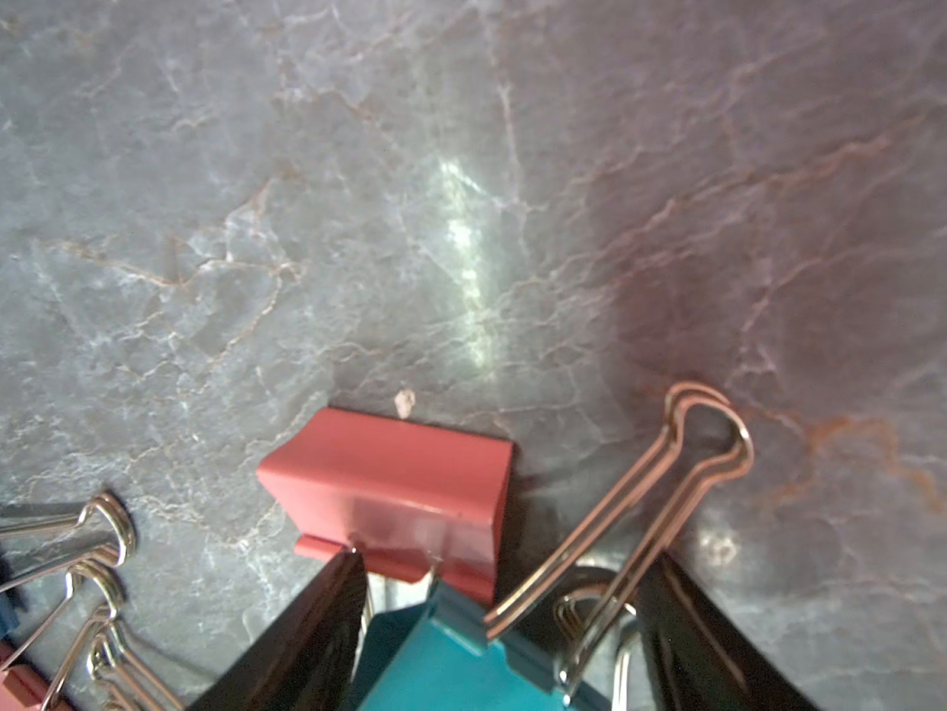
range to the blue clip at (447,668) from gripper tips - 0.020m.
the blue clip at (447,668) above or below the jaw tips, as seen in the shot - Below.
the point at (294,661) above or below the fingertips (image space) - Below.
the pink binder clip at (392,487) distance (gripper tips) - 0.035m.
